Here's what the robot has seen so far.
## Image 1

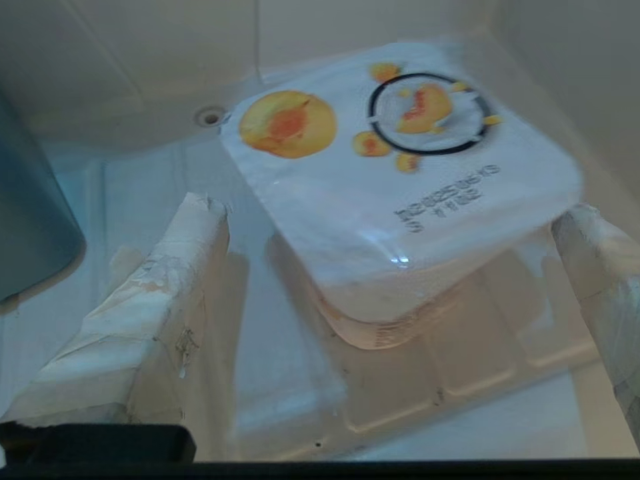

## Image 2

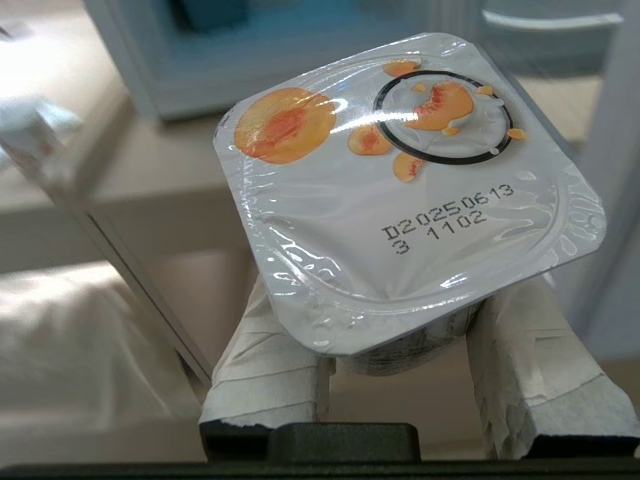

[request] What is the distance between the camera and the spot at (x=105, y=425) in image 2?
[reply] about 0.831 m
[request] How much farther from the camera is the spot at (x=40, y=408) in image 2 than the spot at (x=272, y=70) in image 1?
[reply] 0.656 m
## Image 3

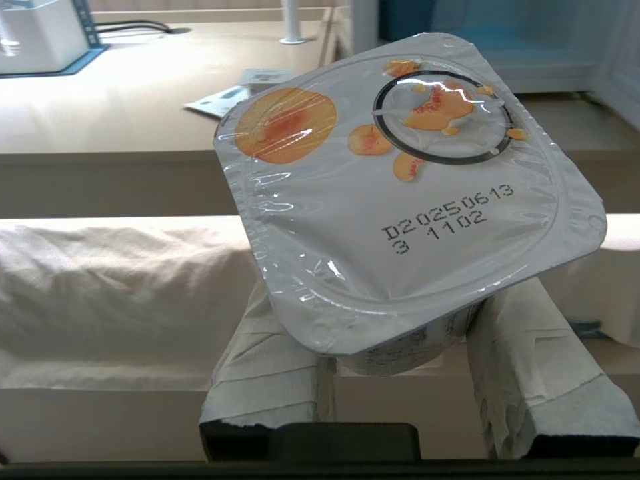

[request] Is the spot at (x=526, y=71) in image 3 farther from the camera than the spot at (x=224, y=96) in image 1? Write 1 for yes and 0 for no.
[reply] 1
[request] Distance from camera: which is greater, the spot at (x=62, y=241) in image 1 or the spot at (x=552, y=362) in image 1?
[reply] the spot at (x=62, y=241) in image 1
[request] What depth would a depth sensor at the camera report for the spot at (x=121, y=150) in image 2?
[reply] about 0.514 m
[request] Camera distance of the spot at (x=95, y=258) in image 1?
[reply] about 0.159 m
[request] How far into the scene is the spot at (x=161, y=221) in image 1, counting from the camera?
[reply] about 0.168 m
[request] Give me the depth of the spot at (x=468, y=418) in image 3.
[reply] about 0.893 m
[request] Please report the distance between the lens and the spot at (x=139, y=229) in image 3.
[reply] about 0.885 m
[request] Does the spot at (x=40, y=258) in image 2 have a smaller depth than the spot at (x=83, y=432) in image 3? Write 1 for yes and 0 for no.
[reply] 1
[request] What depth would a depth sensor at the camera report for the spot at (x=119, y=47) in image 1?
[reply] about 0.175 m
